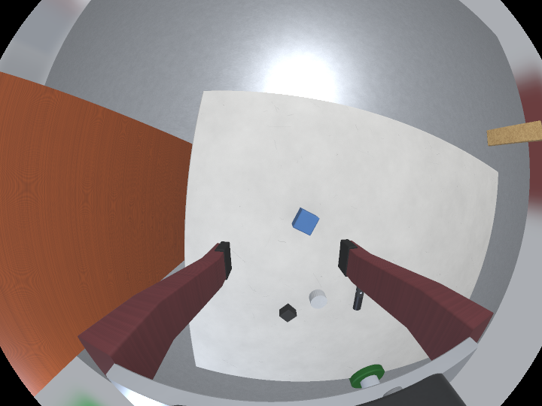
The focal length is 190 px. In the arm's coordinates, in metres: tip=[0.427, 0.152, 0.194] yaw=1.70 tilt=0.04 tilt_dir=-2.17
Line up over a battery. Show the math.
Battery: at (357, 299)
Going straight down, the gripper lands at: (282, 222)
Gap right in the picture ≈ 0.124 m
Gap up in the picture ≈ -0.130 m
Picture right, in the arm's axes = (cos(yaw), sin(yaw)) = (cos(1.70), sin(1.70)) = (-0.129, 0.992)
Picture up, in the arm's axes = (-sin(yaw), cos(yaw)) = (-0.992, -0.129)
Move = gap right × picture right + gap up × picture up = 0.124 × (-0.129, 0.992) + (-0.130) × (-0.992, -0.129) = (0.113, 0.140) m
Goal = tip + move = (0.427, 0.152) + (0.113, 0.140) = (0.540, 0.292) m
Distance to move = √(0.113² + 0.140²) = 0.180 m
Already lined up (within 0.02 m)? 0.180 ≥ 0.02, so no
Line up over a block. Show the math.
Block: at (305, 221)
Going straight down, the gripper lands at: (282, 222)
Gap right in the picture ≈ 0.028 m
Gap up in the picture ≈ 0.006 m
Picture right, in the arm's axes = (cos(yaw), sin(yaw)) = (cos(1.70), sin(1.70)) = (-0.129, 0.992)
Picture up, in the arm's axes = (-sin(yaw), cos(yaw)) = (-0.992, -0.129)
Move = gap right × picture right + gap up × picture up = 0.028 × (-0.129, 0.992) + 0.006 × (-0.992, -0.129) = (-0.010, 0.027) m
Goal = tip + move = (0.427, 0.152) + (-0.010, 0.027) = (0.417, 0.179) m
Distance to move = √((-0.010)² + 0.027²) = 0.029 m
Already lined up (within 0.02 m)? 0.029 ≥ 0.02, so no
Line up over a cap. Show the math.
Cap: at (318, 298)
Going straight down, the gripper lands at: (282, 222)
Gap right in the picture ≈ 0.055 m
Gap up in the picture ≈ -0.116 m
Picture right, in the arm's axes = (cos(yaw), sin(yaw)) = (cos(1.70), sin(1.70)) = (-0.129, 0.992)
Picture up, in the arm's axes = (-sin(yaw), cos(yaw)) = (-0.992, -0.129)
Move = gap right × picture right + gap up × picture up = 0.055 × (-0.129, 0.992) + (-0.116) × (-0.992, -0.129) = (0.108, 0.070) m
Goal = tip + move = (0.427, 0.152) + (0.108, 0.070) = (0.535, 0.222) m
Distance to move = √(0.108² + 0.070²) = 0.129 m
Already lined up (within 0.02 m)? 0.129 ≥ 0.02, so no
